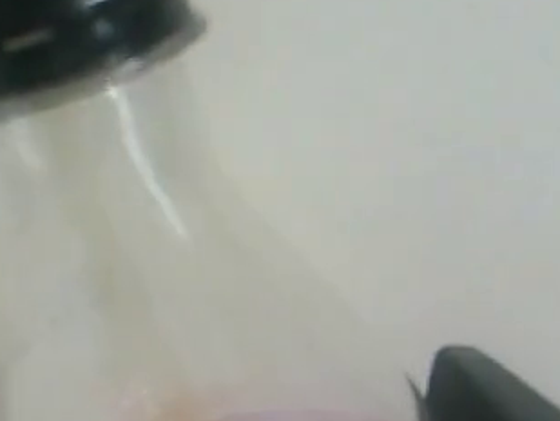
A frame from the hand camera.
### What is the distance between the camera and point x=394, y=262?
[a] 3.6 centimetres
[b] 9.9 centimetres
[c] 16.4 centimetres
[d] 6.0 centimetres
[c] 16.4 centimetres

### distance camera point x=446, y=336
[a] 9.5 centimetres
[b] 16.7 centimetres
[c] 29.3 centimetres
[b] 16.7 centimetres

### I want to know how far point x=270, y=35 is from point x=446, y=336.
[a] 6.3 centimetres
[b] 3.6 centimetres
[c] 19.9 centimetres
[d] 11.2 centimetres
[a] 6.3 centimetres

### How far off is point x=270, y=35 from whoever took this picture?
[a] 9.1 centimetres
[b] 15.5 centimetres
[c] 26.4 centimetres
[b] 15.5 centimetres

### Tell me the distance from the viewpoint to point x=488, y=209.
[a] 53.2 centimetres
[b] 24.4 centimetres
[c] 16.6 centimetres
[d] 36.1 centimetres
[c] 16.6 centimetres

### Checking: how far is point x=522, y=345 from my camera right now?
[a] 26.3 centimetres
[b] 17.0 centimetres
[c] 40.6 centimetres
[b] 17.0 centimetres

